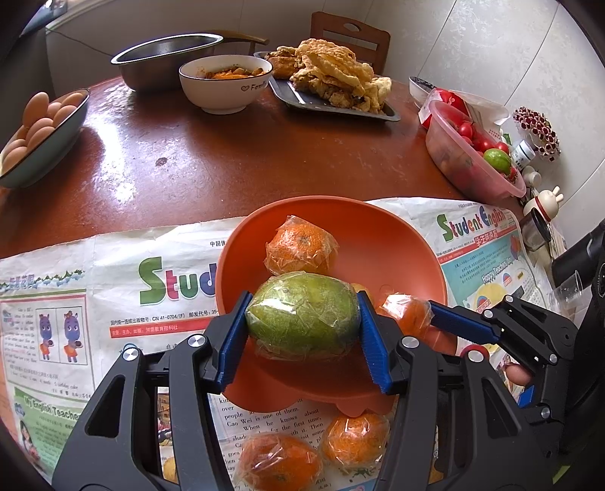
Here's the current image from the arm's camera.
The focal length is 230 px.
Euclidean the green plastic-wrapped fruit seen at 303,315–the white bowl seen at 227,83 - 0.226 metres
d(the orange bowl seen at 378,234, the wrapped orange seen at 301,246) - 0.078 metres
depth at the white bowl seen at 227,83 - 0.187 metres
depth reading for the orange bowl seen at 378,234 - 0.174 metres
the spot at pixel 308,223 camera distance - 0.137 metres
